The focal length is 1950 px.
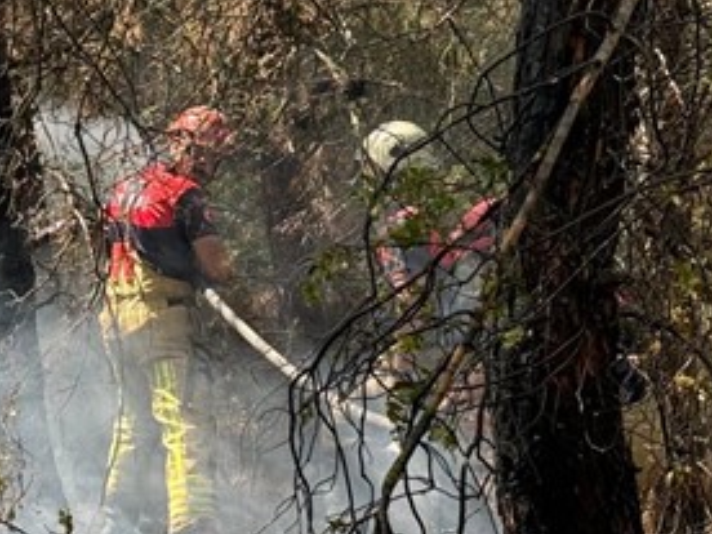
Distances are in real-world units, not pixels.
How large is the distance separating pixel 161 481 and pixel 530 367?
555cm

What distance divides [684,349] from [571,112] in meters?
0.88

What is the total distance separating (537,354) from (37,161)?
387 centimetres

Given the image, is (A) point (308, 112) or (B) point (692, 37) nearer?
(B) point (692, 37)

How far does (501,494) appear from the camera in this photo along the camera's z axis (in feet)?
16.2

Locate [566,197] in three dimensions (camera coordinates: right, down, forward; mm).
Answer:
(497, -165, 4684)

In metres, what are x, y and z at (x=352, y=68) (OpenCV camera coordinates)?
(-0.02, -0.93, 9.16)

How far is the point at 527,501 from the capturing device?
492cm

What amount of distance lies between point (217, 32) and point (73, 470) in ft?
10.8

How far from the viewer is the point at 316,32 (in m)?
8.37

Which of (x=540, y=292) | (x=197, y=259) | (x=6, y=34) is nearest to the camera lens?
(x=540, y=292)

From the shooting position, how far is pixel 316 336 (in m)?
10.7

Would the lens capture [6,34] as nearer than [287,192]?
Yes

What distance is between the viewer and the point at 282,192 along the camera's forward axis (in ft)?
35.0

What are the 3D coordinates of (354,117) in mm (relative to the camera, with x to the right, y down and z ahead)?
(-6, -673, 8805)

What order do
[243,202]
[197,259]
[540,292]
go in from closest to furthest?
[540,292] < [197,259] < [243,202]

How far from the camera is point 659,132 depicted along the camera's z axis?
4427mm

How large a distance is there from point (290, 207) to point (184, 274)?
4.88 ft

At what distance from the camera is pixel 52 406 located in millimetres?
10680

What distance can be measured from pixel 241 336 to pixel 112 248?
4.06ft

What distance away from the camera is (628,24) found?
4.37 meters

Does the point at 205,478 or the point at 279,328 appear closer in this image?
the point at 205,478

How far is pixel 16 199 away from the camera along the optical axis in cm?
866
